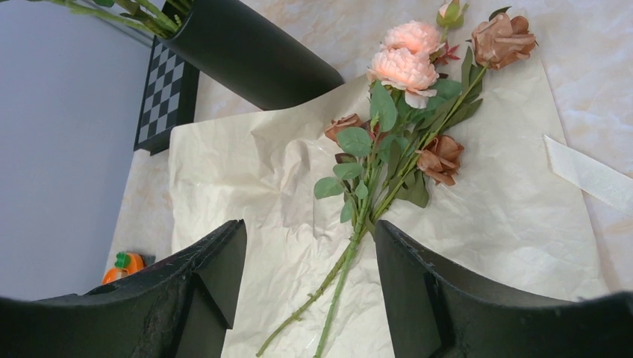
Q: Quick one: the surface at (x=63, y=248) nearer the lens than the surface at (x=260, y=195)? Write 1 for yes and 0 for no.
A: 0
Q: From the camera's point of view, is the surface at (x=434, y=339) or the surface at (x=273, y=99) farther away?
A: the surface at (x=273, y=99)
Q: In three-dimensional space, how far apart are the surface at (x=273, y=99) and the surface at (x=301, y=31)? Roughly is fine.
A: about 210 mm
Q: Between the surface at (x=486, y=212) and the surface at (x=301, y=31), which is nearer the lens?
A: the surface at (x=486, y=212)
